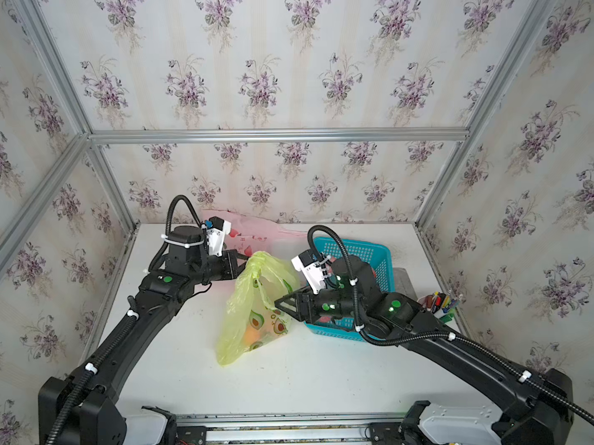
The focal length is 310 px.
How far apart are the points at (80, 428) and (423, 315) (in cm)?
52.7
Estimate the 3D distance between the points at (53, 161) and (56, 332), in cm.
46.3
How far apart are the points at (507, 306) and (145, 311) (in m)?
0.945
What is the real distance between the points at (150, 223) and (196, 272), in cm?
70.1
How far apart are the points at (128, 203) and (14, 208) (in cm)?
47.2
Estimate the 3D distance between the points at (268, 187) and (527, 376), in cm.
90.4
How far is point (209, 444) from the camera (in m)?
0.751
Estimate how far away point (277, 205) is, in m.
1.203
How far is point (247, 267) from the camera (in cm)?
72.3
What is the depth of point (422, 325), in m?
0.498
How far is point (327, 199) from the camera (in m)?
1.186
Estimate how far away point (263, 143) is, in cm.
101.6
